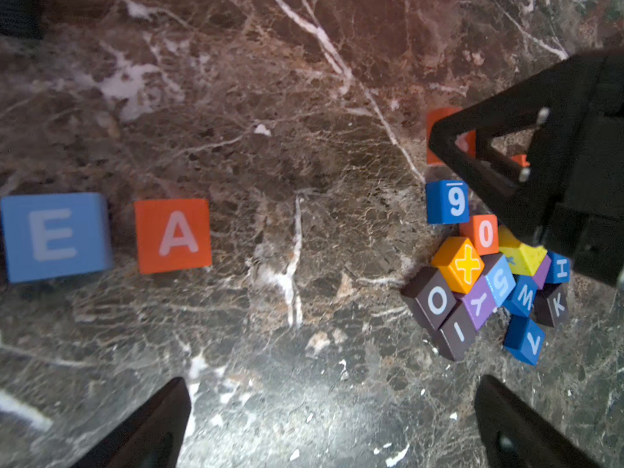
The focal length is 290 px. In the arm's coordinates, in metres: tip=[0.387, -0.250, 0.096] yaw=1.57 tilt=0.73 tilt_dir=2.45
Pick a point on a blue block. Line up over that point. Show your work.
Blue block: pixel (56, 227)
Spot straight below the gripper: (262, 332)
Offset right in the picture ≈ -0.085 m
Offset up in the picture ≈ 0.052 m
Picture right, in the arm's axes = (cos(yaw), sin(yaw)) = (cos(1.57), sin(1.57)) = (0.001, 1.000)
Picture up, in the arm's axes = (-sin(yaw), cos(yaw)) = (-1.000, 0.001)
Move = offset right × picture right + offset up × picture up = -0.085 × (0.001, 1.000) + 0.052 × (-1.000, 0.001) = (-0.052, -0.085) m
Goal = tip + move = (0.387, -0.250) + (-0.052, -0.085) = (0.335, -0.335) m
Distance to move = √((-0.052)² + (-0.085)²) = 0.100 m
Lined up already (within 0.02 m)? 0.100 ≥ 0.02, so no
